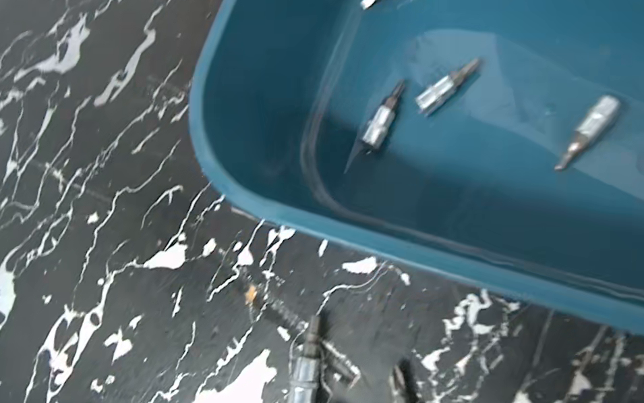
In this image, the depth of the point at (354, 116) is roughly 21.9 cm.
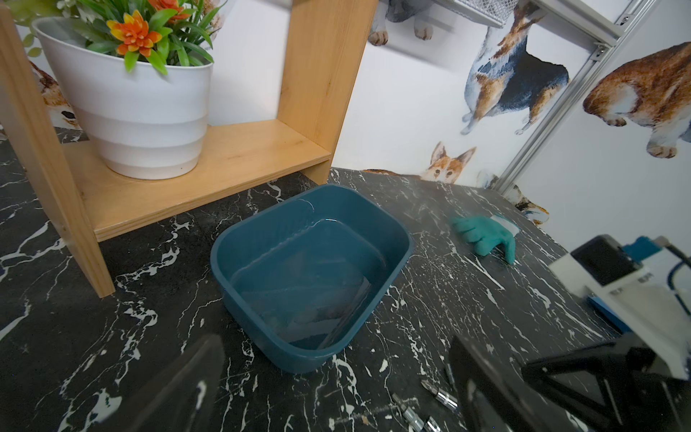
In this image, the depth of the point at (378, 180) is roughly 59.0 cm.
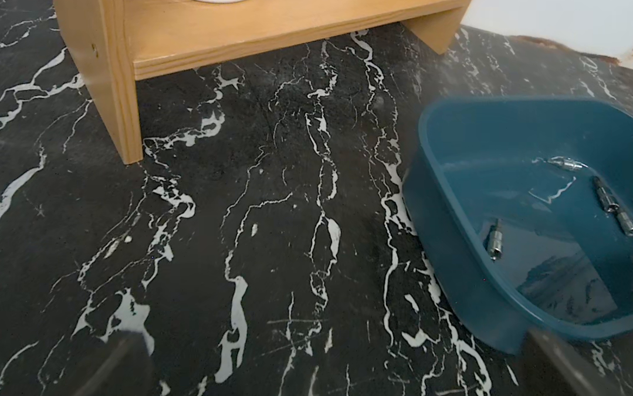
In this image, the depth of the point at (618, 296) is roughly 29.6 cm.
